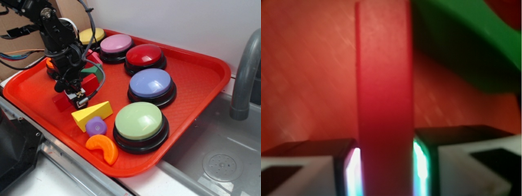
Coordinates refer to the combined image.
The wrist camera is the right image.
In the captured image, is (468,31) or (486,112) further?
(486,112)

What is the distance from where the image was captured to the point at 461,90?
0.208ft

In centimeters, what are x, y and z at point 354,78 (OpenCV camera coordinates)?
(-1.4, -1.0, 6.1)

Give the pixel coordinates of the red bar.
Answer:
(384, 102)

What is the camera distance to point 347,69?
61 millimetres

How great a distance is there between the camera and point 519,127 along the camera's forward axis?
0.068 m

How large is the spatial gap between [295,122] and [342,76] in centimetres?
2.9

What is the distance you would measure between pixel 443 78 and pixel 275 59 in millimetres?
78

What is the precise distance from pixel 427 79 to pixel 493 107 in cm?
3.9

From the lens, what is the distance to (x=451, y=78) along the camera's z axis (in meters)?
0.063

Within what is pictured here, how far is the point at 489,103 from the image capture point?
0.214ft

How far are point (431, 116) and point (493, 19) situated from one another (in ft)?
0.140

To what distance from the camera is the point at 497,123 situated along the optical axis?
6.6cm

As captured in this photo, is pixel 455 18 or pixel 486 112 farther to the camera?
pixel 486 112

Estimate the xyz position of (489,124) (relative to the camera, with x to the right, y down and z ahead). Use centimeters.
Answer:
(5.4, 1.3, 6.5)

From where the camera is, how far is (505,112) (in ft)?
0.218

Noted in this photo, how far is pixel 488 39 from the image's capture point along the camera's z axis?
0.115 ft
